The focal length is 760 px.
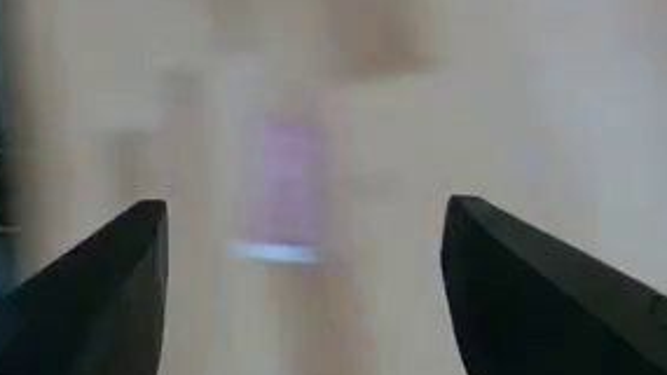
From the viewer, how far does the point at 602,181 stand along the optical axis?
329 mm

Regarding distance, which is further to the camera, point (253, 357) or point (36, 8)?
point (36, 8)

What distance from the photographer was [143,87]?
1.258 feet

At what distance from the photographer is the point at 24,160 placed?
1.318ft

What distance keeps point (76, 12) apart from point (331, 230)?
7.23 inches

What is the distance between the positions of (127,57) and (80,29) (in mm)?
35

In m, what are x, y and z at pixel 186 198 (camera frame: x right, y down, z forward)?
(-0.075, 0.005, 0.377)

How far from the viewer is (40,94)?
1.311 ft

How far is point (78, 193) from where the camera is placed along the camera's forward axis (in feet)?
1.29

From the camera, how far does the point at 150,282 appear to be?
91 mm

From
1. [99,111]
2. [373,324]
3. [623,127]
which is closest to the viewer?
[623,127]

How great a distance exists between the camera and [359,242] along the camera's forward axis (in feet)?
1.16

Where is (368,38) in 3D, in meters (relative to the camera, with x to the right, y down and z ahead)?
(0.015, -0.070, 0.354)

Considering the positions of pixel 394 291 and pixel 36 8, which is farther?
pixel 36 8

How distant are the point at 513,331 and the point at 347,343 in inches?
10.78

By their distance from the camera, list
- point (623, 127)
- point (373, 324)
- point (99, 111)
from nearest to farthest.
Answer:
point (623, 127), point (373, 324), point (99, 111)

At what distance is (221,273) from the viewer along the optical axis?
0.37 meters

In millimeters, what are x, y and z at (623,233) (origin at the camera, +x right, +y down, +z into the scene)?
(115, 17, 327)

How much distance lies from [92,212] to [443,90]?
19.0 centimetres

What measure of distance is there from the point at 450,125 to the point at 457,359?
3.96 inches

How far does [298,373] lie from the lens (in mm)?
361

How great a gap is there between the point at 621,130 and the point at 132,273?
0.28 metres
